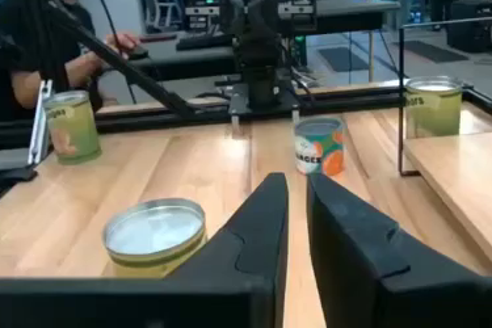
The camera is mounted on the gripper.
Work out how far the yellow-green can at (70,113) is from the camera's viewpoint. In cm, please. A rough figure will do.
About 63 cm.
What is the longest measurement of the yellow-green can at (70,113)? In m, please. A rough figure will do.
About 0.11 m.
